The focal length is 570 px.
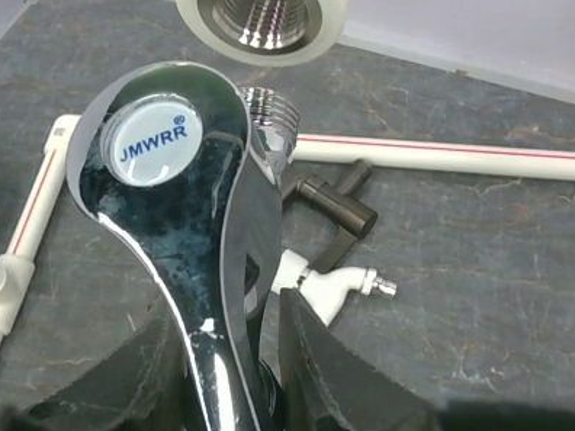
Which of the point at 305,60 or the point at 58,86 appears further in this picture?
the point at 58,86

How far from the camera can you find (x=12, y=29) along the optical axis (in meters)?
0.691

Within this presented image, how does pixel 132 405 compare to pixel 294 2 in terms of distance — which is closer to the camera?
pixel 132 405

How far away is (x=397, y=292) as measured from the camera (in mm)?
489

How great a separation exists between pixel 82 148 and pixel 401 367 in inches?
16.32

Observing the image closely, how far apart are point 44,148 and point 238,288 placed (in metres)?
0.537

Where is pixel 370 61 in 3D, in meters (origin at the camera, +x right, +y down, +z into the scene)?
(0.089, -0.166, 0.620)

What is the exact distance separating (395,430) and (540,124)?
1.913 ft

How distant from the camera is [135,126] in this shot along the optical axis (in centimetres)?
8.2

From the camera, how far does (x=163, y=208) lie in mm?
79

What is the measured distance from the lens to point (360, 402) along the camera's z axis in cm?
7.7

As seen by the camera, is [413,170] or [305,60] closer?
[305,60]

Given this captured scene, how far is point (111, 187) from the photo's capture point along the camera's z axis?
0.262 ft

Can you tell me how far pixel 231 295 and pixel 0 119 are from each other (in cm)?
63.0

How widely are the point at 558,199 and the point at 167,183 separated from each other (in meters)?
0.512

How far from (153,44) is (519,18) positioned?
392 mm

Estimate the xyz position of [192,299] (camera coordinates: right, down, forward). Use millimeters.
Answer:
(-14, 13, 84)

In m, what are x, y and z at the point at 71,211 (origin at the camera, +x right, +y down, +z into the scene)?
(-0.215, -0.004, 0.551)

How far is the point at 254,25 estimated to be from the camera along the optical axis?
13.5cm

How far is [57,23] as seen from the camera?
691mm

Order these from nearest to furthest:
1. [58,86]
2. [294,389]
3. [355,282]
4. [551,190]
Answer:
[294,389] → [355,282] → [551,190] → [58,86]

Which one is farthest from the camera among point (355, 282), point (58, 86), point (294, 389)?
point (58, 86)

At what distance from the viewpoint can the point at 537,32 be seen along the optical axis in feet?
1.829
